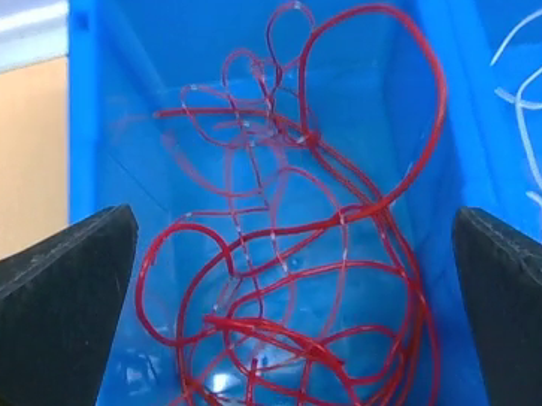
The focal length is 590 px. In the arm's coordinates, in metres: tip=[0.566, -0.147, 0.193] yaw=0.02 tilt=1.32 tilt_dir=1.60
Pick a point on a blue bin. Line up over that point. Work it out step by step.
Blue bin: at (208, 12)
Spot straight below the gripper: (310, 319)
Error right in the image ≈ -0.047 m
Error up in the image ≈ 0.129 m
Image right, in the arm's axes = (cos(yaw), sin(yaw)) = (cos(0.02), sin(0.02)) = (1.000, 0.020)
Image up, in the arm's axes = (-sin(yaw), cos(yaw)) = (-0.020, 1.000)
Move = error right * image right + error up * image up = -0.047 * (1.000, 0.020) + 0.129 * (-0.020, 1.000) = (-0.050, 0.128) m
New position = tip + move = (0.566, -0.147) + (-0.050, 0.128) = (0.516, -0.019) m
Distance to move = sqrt((-0.050)^2 + 0.128^2) = 0.137 m
Lined up before the move (within 0.02 m)? 0.137 >= 0.02, so no
